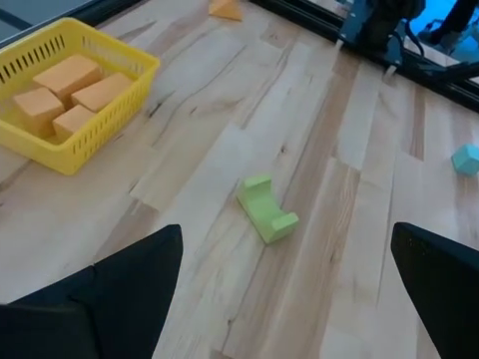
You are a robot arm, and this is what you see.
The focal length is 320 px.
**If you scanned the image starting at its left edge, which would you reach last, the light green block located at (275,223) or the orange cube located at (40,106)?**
The light green block

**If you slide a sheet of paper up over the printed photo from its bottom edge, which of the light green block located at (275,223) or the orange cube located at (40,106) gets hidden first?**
The light green block

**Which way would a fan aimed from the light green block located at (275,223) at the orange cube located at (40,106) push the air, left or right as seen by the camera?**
Left

